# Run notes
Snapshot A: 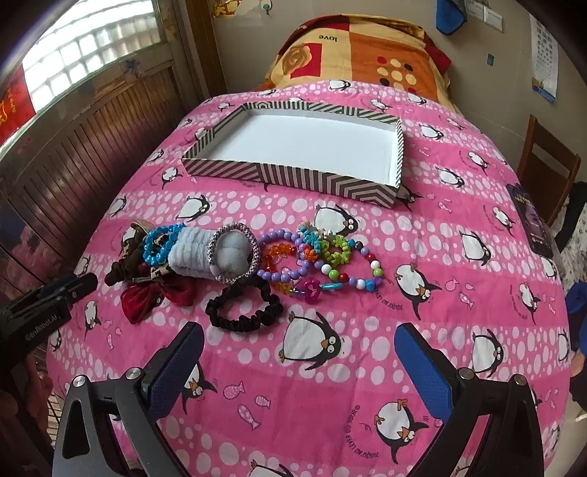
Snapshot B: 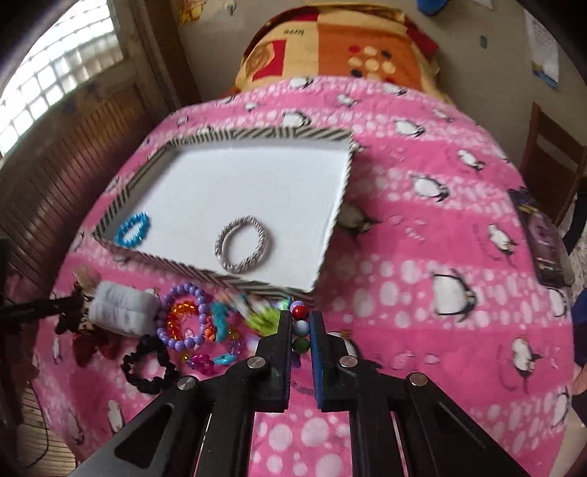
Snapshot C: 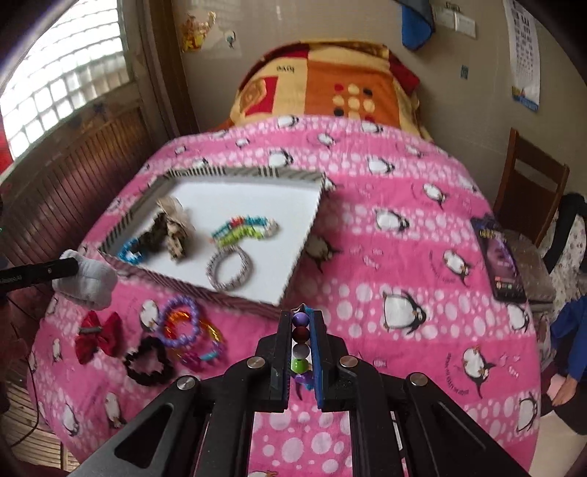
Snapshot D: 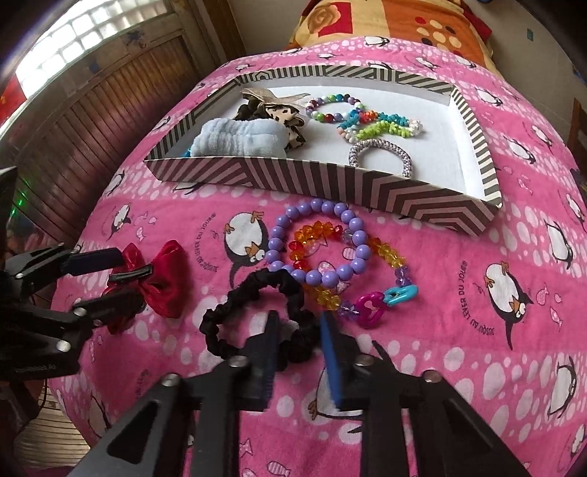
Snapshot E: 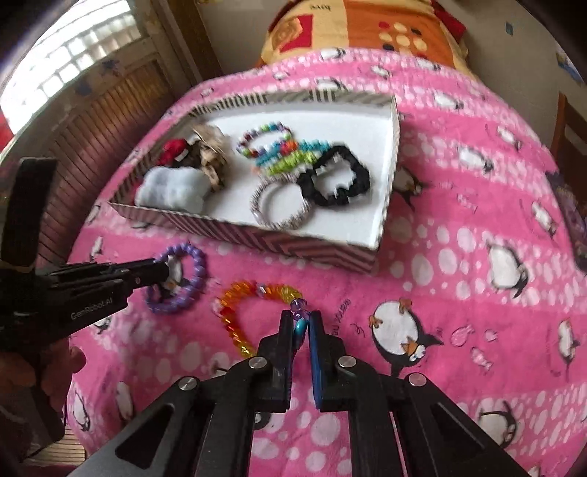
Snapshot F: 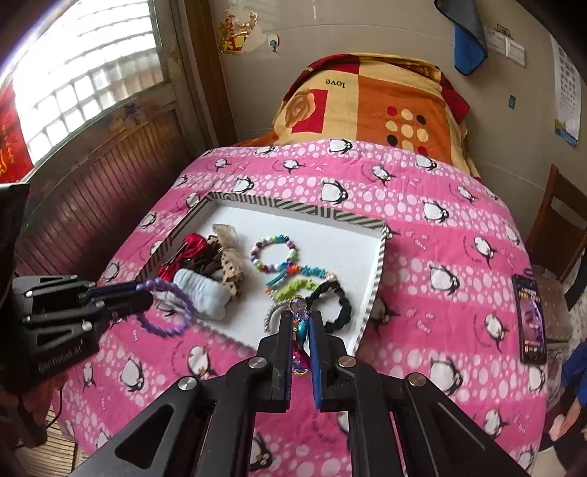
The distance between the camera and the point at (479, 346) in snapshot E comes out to 107 millimetres.
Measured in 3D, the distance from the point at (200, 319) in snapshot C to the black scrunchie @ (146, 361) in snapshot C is 86 millimetres.
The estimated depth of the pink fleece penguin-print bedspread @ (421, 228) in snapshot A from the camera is 241 millimetres.
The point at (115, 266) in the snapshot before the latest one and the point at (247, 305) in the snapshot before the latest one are 121 millimetres apart.
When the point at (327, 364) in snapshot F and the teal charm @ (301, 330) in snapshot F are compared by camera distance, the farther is the teal charm @ (301, 330) in snapshot F.
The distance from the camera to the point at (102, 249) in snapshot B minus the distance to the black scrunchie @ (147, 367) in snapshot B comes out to 95 millimetres.
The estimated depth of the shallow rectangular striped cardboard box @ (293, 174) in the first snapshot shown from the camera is 265 millimetres.
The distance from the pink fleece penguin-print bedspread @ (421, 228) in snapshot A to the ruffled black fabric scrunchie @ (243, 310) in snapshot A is 222 millimetres.
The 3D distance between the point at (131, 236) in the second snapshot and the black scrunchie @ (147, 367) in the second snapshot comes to 185 millimetres.
